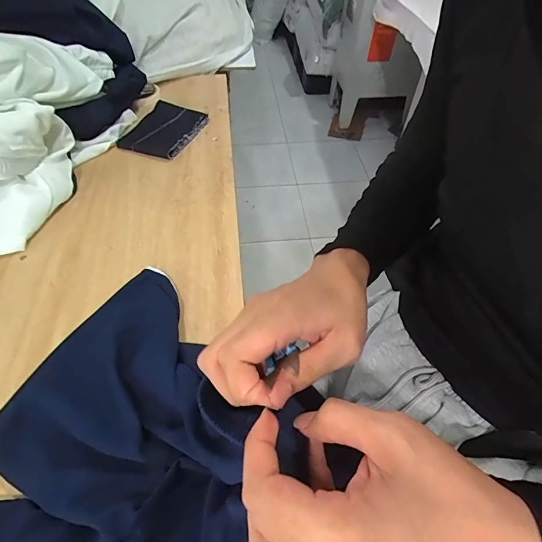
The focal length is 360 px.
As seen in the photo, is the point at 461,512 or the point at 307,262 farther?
the point at 307,262

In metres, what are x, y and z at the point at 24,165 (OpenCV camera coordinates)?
(-0.430, -0.184, 0.633)

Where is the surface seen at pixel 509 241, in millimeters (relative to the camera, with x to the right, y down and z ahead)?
(179, -22, 271)

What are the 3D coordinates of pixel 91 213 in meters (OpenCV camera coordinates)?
(-0.318, -0.101, 0.643)

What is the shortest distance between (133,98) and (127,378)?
667mm

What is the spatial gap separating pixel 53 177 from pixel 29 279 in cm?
20.2

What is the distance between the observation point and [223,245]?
1.919 feet

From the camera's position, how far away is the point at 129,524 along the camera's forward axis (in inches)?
12.40

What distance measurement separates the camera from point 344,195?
1911mm

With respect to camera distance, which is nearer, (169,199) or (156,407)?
(156,407)

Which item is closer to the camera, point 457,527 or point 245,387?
point 457,527

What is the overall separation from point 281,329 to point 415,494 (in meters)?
0.11

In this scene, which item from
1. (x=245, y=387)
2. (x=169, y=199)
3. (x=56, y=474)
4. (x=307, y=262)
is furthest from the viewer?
(x=307, y=262)

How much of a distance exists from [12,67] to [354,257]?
2.085 feet

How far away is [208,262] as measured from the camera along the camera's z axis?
567 millimetres

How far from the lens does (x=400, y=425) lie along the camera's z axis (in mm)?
197

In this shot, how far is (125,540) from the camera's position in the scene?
12.03 inches

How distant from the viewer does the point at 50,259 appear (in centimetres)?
56.9

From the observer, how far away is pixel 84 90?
0.69 metres

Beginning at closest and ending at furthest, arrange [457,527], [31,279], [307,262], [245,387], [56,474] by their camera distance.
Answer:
[457,527] → [245,387] → [56,474] → [31,279] → [307,262]

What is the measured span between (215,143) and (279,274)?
3.178ft

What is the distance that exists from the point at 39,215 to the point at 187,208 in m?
0.25

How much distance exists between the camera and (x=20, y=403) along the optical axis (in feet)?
1.39
